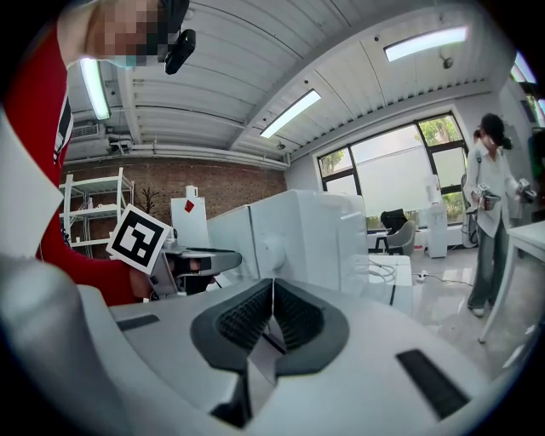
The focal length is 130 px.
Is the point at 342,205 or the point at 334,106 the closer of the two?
the point at 342,205

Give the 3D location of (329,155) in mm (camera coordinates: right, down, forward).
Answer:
(1439, -1577, 3008)

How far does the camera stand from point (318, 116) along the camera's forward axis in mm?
2050

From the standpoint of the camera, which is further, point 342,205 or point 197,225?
point 197,225

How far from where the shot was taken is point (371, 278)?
0.309 meters

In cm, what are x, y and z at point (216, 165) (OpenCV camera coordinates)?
(-125.6, -112.2, 261.3)

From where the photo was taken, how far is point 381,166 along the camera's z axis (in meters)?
2.157

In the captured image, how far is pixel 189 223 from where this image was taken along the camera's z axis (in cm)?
169.7

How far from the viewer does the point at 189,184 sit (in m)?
2.236

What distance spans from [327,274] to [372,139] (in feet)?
11.202

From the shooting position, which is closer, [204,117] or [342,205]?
[342,205]

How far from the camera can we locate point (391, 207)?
6.976 feet

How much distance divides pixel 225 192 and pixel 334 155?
9.151ft

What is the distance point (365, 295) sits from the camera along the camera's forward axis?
247mm

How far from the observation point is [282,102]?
168.5 cm

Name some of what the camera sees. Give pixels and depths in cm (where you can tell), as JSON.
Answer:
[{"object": "person", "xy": [490, 214]}, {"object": "microwave", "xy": [298, 231], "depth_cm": 12.9}]

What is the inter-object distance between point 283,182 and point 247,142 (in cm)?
156.2

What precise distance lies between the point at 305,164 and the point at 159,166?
3.349m
